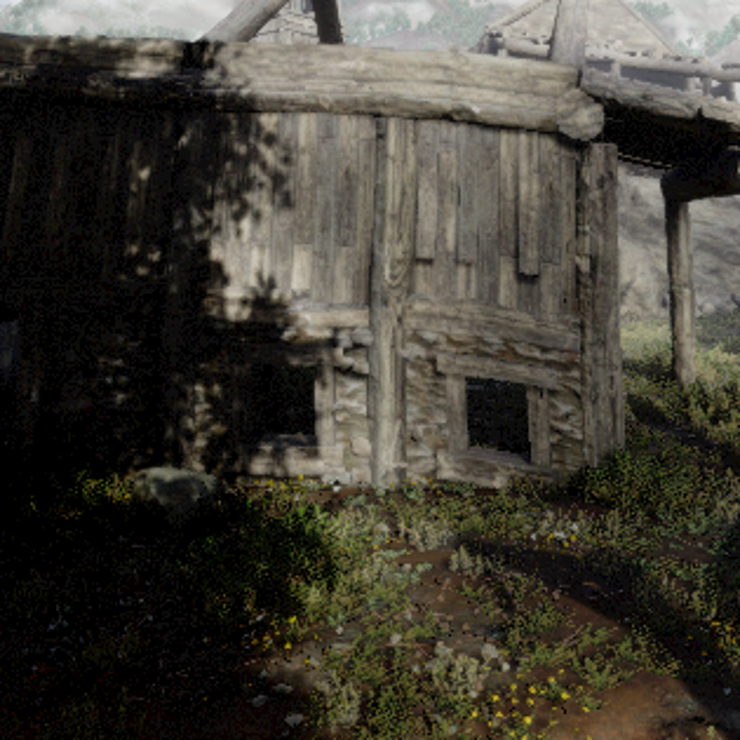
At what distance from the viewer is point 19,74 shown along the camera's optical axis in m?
9.18

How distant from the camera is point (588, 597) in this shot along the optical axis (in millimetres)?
6217

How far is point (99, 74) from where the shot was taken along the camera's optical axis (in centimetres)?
905

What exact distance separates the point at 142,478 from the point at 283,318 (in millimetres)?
2166

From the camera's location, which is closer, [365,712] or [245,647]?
[365,712]

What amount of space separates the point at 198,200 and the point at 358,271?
2.02 m

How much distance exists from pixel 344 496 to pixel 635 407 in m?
5.06

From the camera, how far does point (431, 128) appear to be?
8462mm

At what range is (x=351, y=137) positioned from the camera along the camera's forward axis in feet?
28.4

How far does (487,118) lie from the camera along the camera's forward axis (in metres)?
8.25

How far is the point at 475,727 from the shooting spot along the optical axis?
4.96m

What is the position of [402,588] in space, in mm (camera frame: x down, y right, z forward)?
(1737, 316, 6658)

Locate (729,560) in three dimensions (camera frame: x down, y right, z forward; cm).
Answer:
(168, 321, 669)

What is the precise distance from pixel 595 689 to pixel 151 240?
266 inches

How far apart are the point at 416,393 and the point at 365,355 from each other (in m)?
0.74

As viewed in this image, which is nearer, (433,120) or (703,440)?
(433,120)

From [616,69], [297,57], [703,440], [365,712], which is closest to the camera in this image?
[365,712]

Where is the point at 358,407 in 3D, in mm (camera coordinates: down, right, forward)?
(379, -97, 9033)

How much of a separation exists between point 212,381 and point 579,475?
14.3 ft

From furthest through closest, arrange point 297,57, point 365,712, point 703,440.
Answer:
point 703,440 → point 297,57 → point 365,712

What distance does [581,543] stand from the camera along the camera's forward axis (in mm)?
7093

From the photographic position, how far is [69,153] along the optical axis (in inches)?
367

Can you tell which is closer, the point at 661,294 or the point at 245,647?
the point at 245,647
